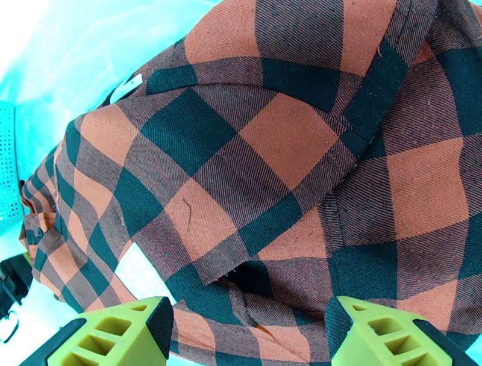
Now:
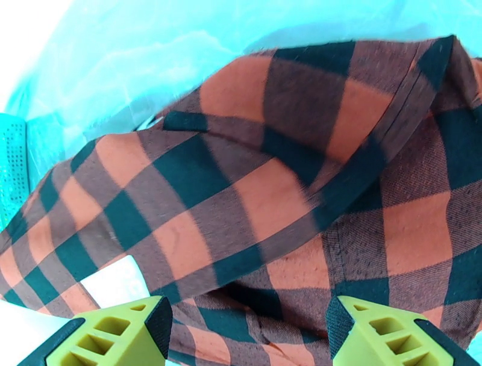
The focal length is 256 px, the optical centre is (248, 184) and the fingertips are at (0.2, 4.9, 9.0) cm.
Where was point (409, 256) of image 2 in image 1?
[420, 214]
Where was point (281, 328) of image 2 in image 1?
[270, 307]
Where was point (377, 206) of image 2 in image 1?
[380, 153]
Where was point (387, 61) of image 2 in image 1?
out of view
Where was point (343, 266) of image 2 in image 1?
[342, 228]
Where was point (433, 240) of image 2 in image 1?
[446, 196]
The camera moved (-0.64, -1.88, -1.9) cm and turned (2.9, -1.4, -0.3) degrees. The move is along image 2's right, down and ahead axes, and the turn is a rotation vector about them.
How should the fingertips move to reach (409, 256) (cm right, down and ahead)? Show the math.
In image 1: (420, 214)
Lens distortion: too large to triangulate
Depth: about 10.6 cm
Right of the camera: about 8.3 cm
Down from the camera: about 3.7 cm
Offset = (right, down, depth) - fingertips = (8.3, 3.7, 10.6) - (0.2, 4.9, 9.0) = (8.1, -1.2, 1.6) cm
If I closed now, would that point be between the fingertips? no
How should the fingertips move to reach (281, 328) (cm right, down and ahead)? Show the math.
In image 1: (270, 307)
Lens distortion: small
Without the rotation = (270, 307) rotated by (-2.9, 1.4, 0.3) degrees = (276, 324)
Shift in x = 276 - 281 = -5 px, too small to triangulate
Depth: about 14.6 cm
Right of the camera: about 2.2 cm
Down from the camera: about 9.5 cm
Offset = (right, down, depth) - fingertips = (2.2, 9.5, 14.6) - (0.2, 4.9, 9.0) = (2.0, 4.6, 5.6) cm
If I closed now, would that point be between the fingertips? no
